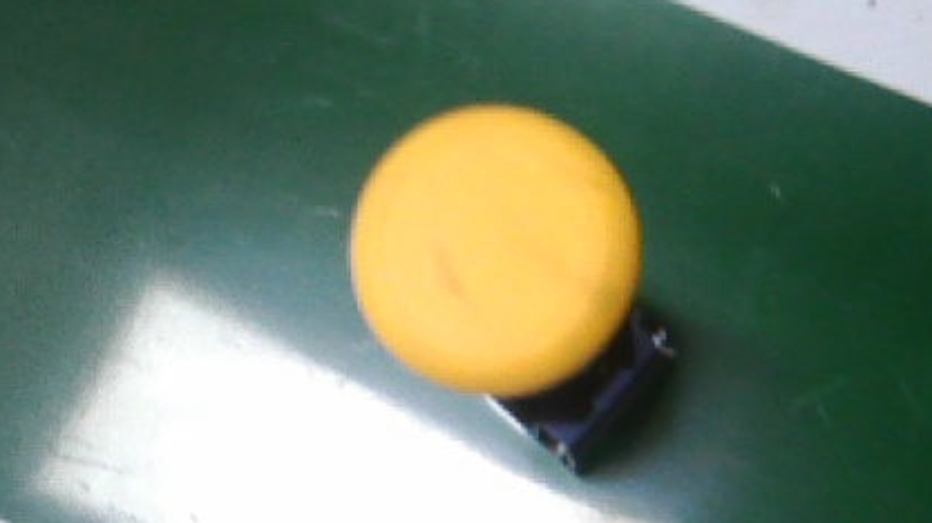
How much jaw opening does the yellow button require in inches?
1.4 in

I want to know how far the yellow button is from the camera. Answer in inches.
5.0 in

